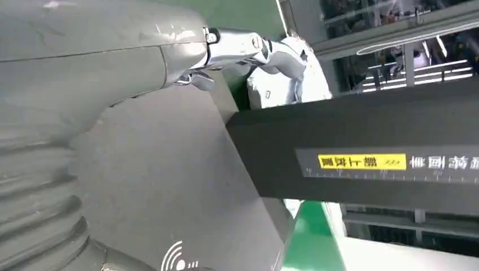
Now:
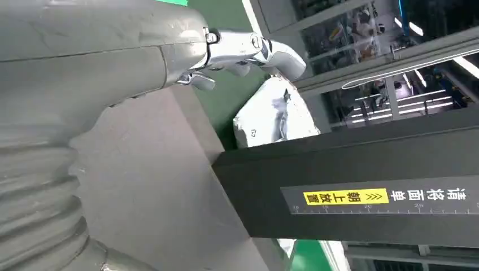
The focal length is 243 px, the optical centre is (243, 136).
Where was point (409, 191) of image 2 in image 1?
[431, 157]
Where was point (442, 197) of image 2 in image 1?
[464, 165]
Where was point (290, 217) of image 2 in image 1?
[302, 180]
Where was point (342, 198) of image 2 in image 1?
[358, 162]
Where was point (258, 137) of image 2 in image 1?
[273, 99]
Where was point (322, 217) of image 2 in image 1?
[334, 181]
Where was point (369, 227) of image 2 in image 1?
[382, 192]
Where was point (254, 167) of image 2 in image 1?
[269, 128]
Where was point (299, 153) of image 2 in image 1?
[318, 115]
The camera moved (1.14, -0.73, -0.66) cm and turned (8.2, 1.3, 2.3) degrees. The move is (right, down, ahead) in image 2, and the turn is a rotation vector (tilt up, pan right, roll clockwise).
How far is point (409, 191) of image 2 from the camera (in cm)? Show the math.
In image 1: (431, 157)
Lens distortion: small
Corrected for the turn = (431, 157) rotated by (-8.2, -1.3, -2.3) degrees = (427, 184)
Shift in x = 427 - 409 = 18 px
Pixels from centre = 427 - 243 = 184 px
Depth = (focal length × move right - pixels from centre × move ahead) / shift = (243 × 1.14 - 184 × (-0.66)) / 18 = (277.02 - (-121.44)) / 18 = 398.46 / 18 = 22.1 cm
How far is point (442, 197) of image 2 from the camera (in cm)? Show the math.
In image 1: (464, 165)
Lens distortion: small
Corrected for the turn = (464, 165) rotated by (-8.2, -1.3, -2.3) degrees = (461, 191)
Shift in x = 461 - 442 = 19 px
Pixels from centre = 461 - 243 = 218 px
Depth = (focal length × move right - pixels from centre × move ahead) / shift = (243 × 1.14 - 218 × (-0.66)) / 19 = (277.02 - (-143.88)) / 19 = 420.9 / 19 = 22.2 cm
